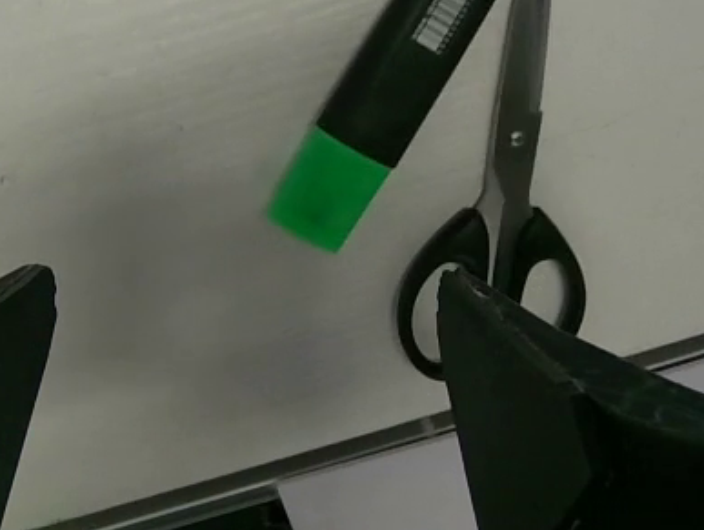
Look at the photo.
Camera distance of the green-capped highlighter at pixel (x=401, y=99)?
About 20.0 cm from the camera.
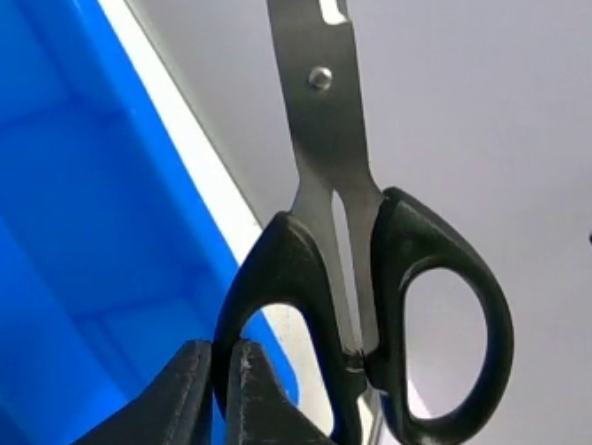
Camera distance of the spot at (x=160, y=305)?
About 25.6 cm from the camera.
